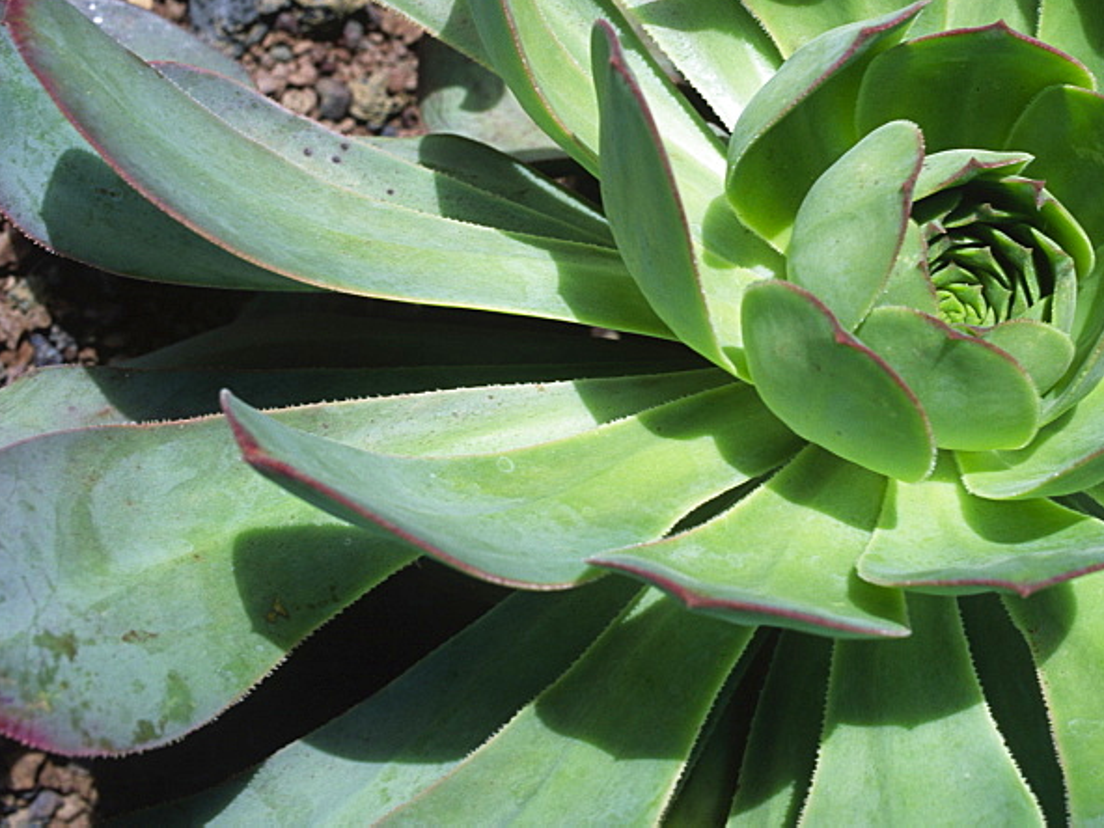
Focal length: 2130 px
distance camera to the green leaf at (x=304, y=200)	13in
